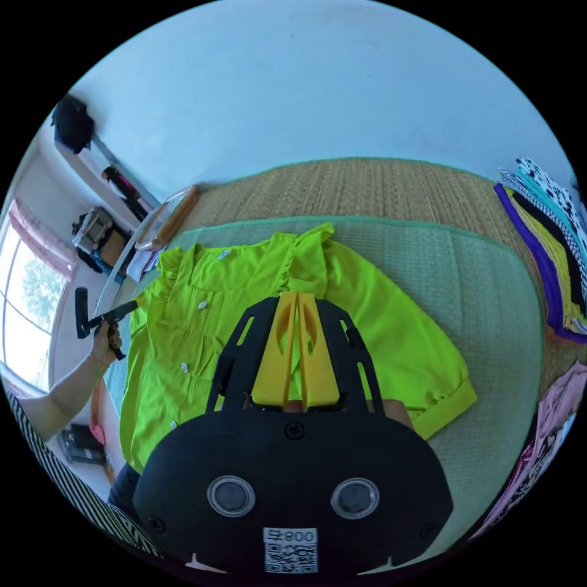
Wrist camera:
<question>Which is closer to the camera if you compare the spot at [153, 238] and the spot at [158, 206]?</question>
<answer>The spot at [153, 238]</answer>
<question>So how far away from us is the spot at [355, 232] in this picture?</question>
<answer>0.350 m</answer>
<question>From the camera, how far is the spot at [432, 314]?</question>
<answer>0.234 m</answer>
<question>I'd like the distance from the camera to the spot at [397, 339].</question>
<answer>0.239 m</answer>
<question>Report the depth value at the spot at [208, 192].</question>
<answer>0.800 m</answer>
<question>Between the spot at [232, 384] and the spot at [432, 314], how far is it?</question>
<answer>0.308 m</answer>
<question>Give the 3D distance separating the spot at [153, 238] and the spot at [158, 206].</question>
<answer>0.720 m</answer>
